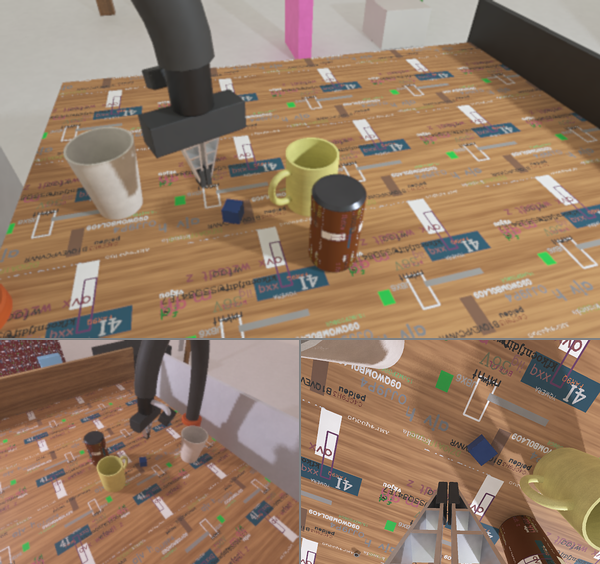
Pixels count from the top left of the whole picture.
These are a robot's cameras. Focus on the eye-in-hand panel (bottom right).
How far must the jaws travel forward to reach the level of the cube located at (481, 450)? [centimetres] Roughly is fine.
7 centimetres or so.

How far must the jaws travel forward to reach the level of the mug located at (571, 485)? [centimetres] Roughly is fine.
3 centimetres or so.

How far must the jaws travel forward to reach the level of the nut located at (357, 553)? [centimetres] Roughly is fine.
10 centimetres or so.

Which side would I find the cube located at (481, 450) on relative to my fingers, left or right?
Right!

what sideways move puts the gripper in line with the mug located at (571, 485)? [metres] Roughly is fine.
Roughly 0.12 metres right.

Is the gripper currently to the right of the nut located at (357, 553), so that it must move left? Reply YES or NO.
YES

